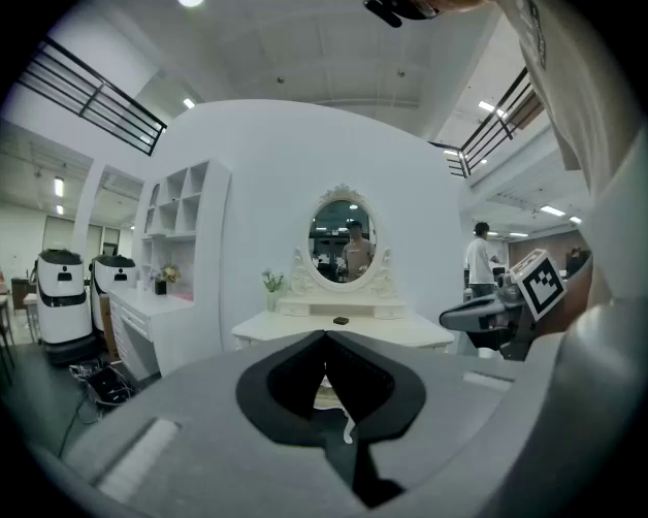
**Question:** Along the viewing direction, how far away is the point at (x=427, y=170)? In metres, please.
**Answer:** Roughly 1.024m.

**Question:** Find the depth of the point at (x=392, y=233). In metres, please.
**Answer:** 1.032m from the camera.

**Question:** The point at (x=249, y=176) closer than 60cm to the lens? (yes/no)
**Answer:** no

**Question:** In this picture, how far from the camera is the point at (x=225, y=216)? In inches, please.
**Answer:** The point at (x=225, y=216) sits about 48.0in away.

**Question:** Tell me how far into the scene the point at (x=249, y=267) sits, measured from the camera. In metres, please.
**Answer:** Approximately 1.160m.

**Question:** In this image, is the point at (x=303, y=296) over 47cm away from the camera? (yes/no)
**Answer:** yes

